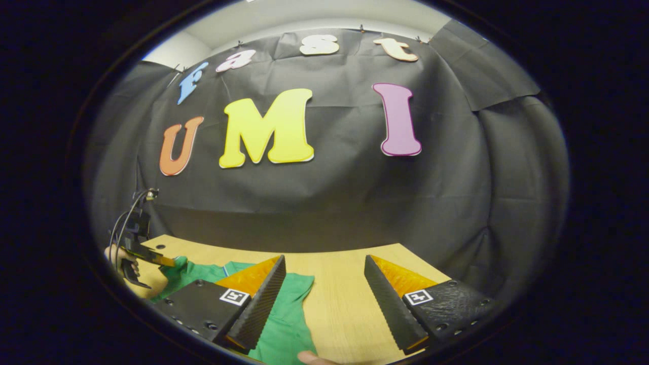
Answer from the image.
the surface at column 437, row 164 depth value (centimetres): 48.0
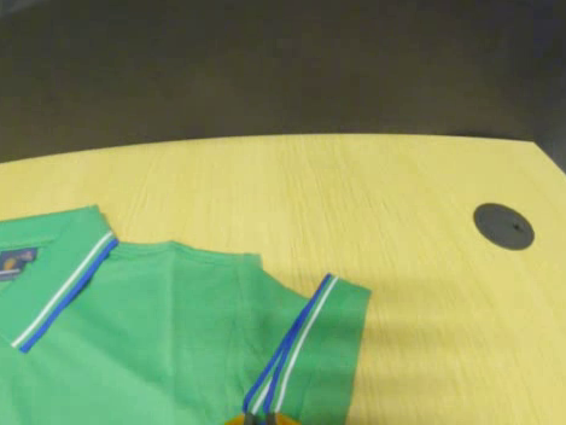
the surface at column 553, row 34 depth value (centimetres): 25.0
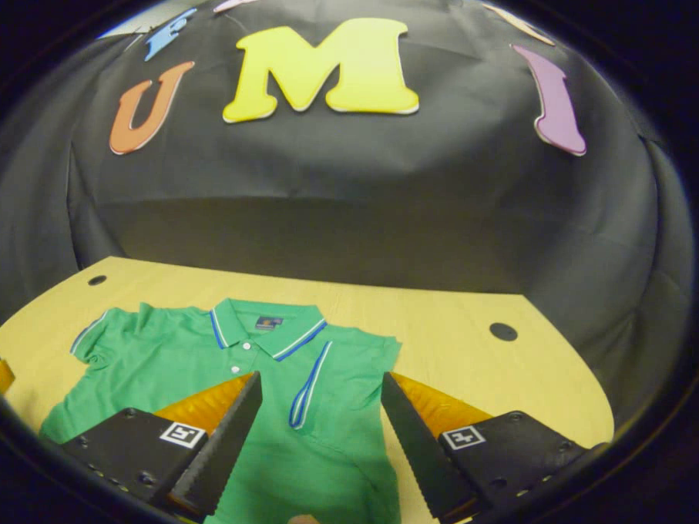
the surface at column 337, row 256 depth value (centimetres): 44.6
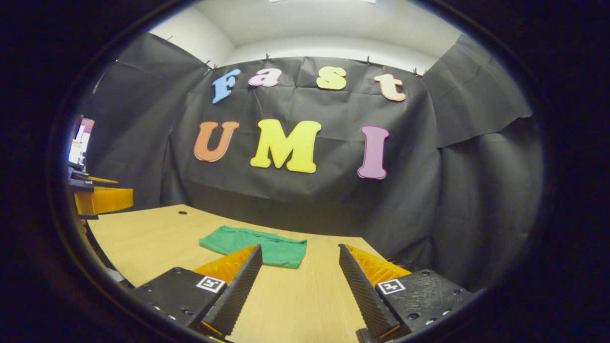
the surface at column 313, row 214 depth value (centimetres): 78.8
